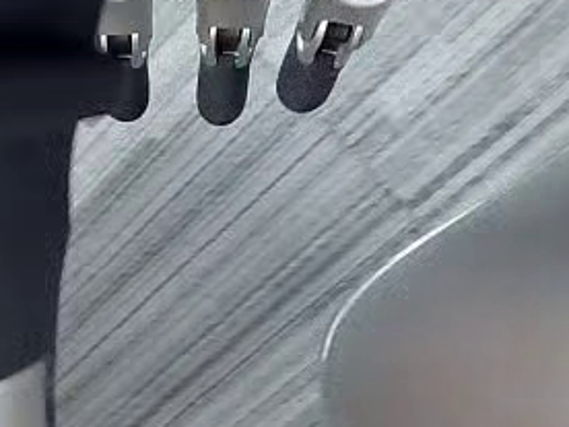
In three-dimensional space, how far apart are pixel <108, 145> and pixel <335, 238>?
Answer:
26.5cm
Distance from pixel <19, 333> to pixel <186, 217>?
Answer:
60.1cm
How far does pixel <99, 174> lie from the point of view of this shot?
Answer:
67.3cm
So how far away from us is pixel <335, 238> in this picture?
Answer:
62.4cm
